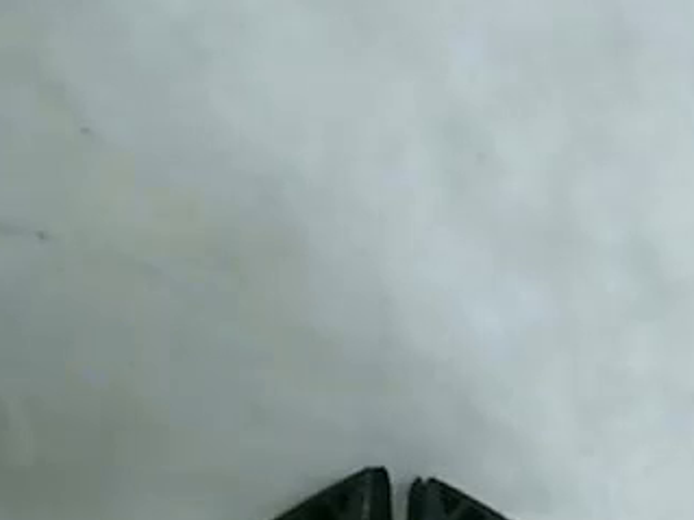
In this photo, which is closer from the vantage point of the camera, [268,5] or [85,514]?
[268,5]

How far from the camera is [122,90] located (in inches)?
4.29

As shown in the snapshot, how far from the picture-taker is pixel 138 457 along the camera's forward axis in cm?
12.3

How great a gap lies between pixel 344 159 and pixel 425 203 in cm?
1.0

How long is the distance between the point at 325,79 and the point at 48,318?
0.141ft

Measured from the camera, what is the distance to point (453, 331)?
11.6cm

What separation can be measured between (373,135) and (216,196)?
0.061 feet

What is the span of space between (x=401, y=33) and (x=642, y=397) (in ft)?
0.168

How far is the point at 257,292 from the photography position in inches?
4.52

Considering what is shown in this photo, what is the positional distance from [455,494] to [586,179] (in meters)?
0.040

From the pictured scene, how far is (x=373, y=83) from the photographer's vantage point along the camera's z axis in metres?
0.107

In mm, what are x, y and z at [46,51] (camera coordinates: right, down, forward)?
(-31, -22, 108)

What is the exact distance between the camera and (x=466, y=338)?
0.381ft

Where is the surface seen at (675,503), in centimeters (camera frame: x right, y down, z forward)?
(4.1, 3.1, 12.0)

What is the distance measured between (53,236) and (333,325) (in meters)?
0.033

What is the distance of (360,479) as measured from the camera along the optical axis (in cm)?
11.8

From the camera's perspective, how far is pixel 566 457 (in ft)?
0.393

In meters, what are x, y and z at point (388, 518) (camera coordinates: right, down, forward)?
(0.005, 0.032, 0.119)

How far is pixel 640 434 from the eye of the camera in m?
0.118
